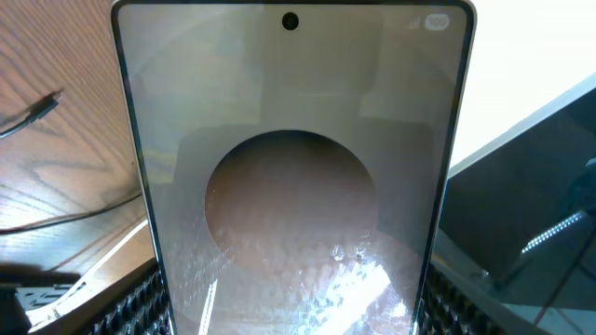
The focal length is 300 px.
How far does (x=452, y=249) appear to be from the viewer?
1078 mm

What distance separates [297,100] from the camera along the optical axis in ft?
0.227

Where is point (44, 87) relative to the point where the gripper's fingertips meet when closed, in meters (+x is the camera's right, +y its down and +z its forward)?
(-0.237, -0.108, 0.183)

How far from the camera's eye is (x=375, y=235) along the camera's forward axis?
0.081 m

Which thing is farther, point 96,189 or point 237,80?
point 96,189

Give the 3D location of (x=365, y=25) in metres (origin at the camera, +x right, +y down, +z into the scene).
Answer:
(0.013, -0.030, 0.063)

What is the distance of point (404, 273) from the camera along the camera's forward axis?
0.278 ft

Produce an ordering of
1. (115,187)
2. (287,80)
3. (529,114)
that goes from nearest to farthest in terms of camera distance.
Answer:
(287,80) < (115,187) < (529,114)

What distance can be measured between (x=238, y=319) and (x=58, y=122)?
34.0 centimetres

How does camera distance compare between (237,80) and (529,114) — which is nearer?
(237,80)

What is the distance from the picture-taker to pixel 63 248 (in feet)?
1.631

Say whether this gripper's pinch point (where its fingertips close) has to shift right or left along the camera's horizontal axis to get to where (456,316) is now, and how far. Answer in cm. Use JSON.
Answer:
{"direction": "right", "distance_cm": 3.8}

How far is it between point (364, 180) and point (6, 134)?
366mm

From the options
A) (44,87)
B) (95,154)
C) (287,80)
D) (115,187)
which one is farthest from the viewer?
(115,187)

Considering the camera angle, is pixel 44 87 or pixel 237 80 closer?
pixel 237 80

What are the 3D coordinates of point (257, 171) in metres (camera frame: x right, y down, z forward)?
(-0.011, 0.001, 0.076)

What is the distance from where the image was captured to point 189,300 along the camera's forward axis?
0.088 m

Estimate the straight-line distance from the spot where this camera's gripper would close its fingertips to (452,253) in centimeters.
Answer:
116.8

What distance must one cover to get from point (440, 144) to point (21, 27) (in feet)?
1.028

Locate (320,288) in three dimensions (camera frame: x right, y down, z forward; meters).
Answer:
(0.006, 0.035, 0.087)

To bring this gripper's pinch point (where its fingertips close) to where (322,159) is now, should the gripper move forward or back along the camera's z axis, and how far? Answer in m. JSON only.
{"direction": "back", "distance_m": 0.021}

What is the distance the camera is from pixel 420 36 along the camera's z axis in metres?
0.063

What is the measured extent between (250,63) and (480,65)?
0.561 meters

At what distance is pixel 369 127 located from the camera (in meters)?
0.071

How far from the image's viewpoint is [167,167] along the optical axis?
0.247 ft

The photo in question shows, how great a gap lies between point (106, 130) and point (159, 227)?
0.361 metres
